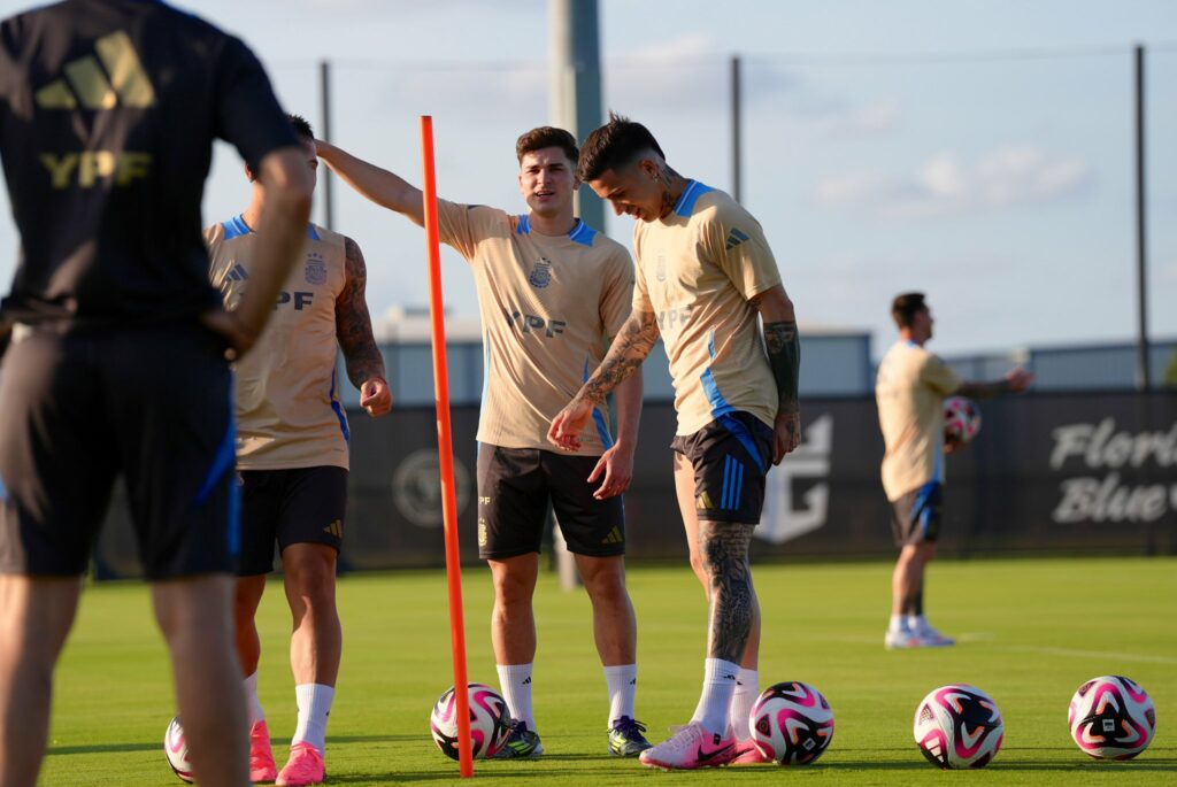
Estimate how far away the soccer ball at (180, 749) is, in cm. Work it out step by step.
Edge pixels: (173, 717), (187, 782)
Actual size ~ 23.2 cm
Size in pixels = sqrt((187 - 173)**2 + (782 - 717)**2) = 66 px
Focal length ~ 3560 px
Distance = focal length * actual size / size in pixels = 3560 * 23.2 / 66 = 1251.4 cm
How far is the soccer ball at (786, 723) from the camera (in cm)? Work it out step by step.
Edge pixels: (749, 723), (834, 723)
Actual size ~ 30.8 cm
Size in pixels = 834 - 749 = 85 px
Distance = focal length * actual size / size in pixels = 3560 * 30.8 / 85 = 1290.0 cm
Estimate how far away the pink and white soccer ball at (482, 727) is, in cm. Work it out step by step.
Edge pixels: (429, 721), (511, 721)
Actual size ~ 31.2 cm
Size in pixels = 511 - 429 = 82 px
Distance = focal length * actual size / size in pixels = 3560 * 31.2 / 82 = 1354.5 cm
